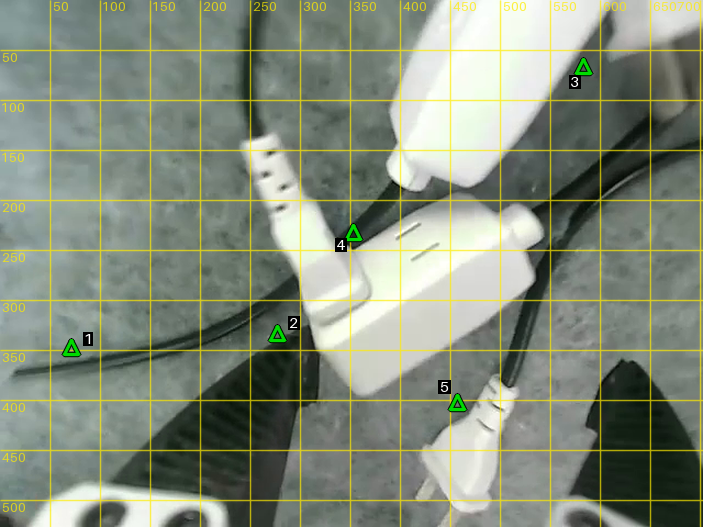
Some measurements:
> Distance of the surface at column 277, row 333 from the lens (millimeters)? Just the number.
145
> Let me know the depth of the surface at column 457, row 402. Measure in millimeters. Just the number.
154
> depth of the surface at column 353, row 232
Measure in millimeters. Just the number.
131
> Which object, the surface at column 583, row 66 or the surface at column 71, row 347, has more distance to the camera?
surface at column 71, row 347
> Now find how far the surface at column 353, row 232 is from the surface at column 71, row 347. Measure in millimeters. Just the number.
91
